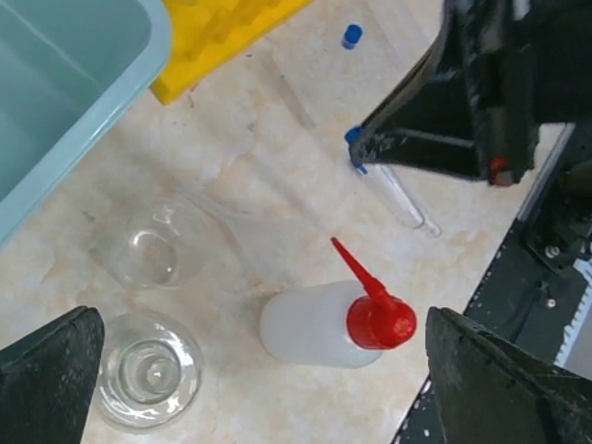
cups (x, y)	column 148, row 371
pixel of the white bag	not visible
